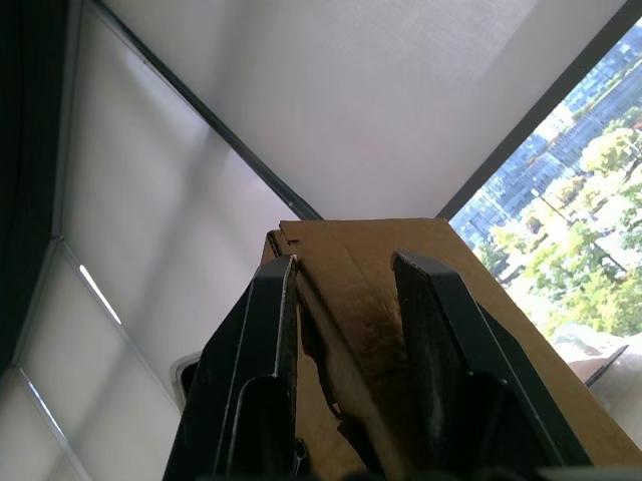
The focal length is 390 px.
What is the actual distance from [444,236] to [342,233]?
0.042 meters

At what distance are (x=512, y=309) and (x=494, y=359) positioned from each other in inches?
2.16

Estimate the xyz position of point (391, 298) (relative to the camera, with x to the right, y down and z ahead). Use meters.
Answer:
(0.018, 0.015, 0.103)

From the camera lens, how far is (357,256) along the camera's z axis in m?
0.110

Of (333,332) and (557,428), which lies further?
(333,332)

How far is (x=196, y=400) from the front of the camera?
0.201ft

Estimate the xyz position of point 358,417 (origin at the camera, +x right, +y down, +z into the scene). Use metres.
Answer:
(0.008, 0.038, 0.086)

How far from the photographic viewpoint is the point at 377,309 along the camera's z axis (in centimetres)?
9.9

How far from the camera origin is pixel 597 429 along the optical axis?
9.0 centimetres

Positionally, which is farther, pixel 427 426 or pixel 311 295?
pixel 311 295

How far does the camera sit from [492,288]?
0.391 feet

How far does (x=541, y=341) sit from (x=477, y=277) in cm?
2.5

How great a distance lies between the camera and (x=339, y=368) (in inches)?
3.65

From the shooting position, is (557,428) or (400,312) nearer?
(557,428)

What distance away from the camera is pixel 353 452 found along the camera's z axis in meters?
0.091

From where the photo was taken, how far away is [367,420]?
0.083 meters

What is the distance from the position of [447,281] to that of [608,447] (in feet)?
0.172

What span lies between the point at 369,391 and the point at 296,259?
0.039 metres

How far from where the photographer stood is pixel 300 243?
11.9 cm

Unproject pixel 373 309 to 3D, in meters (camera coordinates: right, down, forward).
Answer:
(0.013, 0.017, 0.098)
